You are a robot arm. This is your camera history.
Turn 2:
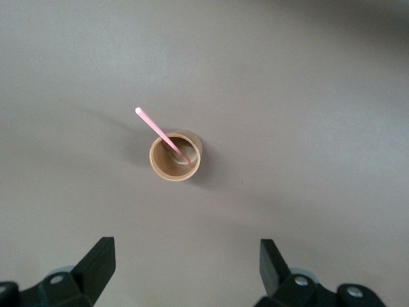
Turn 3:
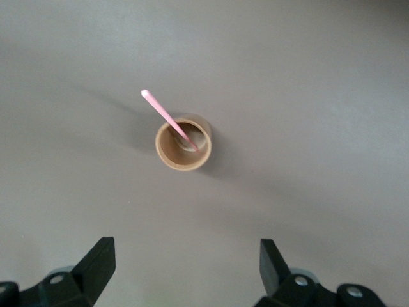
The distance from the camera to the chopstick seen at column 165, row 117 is 35.7 cm.
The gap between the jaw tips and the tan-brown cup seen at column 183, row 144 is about 32.7 cm.
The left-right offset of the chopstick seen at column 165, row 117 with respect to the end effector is 4.5 cm left.
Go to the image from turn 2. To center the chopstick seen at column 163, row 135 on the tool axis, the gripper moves 5.6 cm left and 6.2 cm up.
